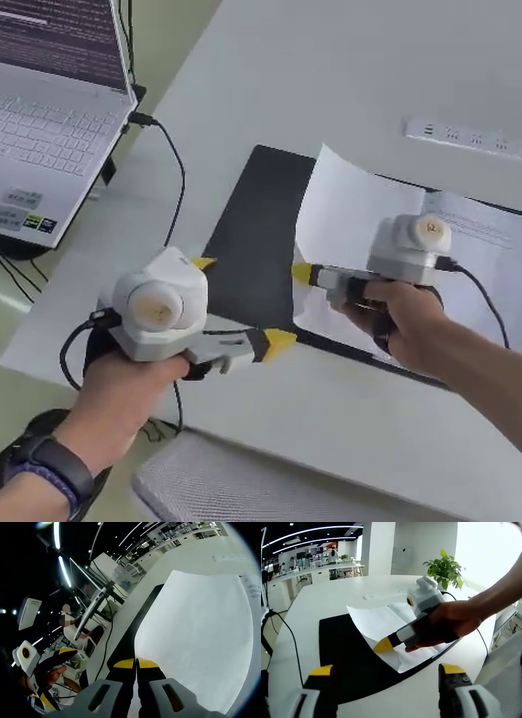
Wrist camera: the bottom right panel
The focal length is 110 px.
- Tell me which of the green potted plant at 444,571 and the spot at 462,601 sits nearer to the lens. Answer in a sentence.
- The spot at 462,601 is nearer the lens.
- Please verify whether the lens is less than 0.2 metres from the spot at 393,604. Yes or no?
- No
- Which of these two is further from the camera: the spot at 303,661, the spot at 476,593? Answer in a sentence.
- The spot at 476,593 is the more distant one.
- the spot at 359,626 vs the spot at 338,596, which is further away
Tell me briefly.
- the spot at 338,596
